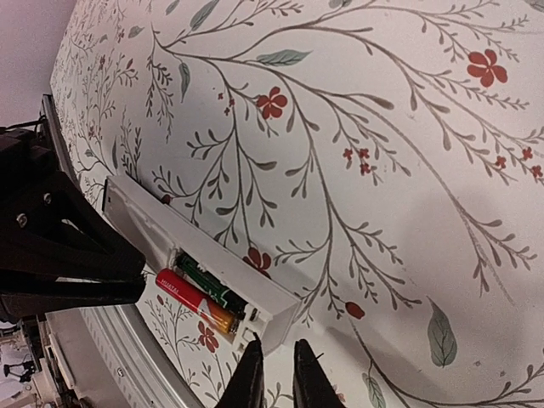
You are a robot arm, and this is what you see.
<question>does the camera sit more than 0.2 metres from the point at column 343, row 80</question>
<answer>no</answer>
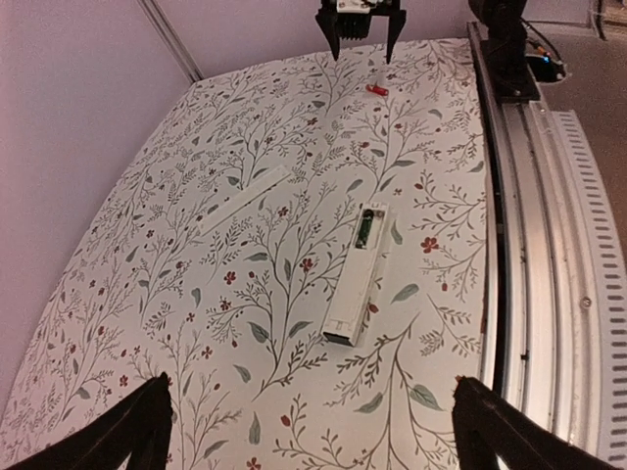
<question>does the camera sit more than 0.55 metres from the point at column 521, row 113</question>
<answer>no</answer>
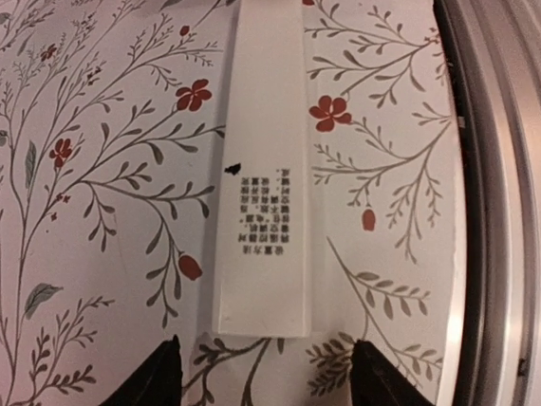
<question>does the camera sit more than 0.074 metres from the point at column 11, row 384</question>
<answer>yes</answer>
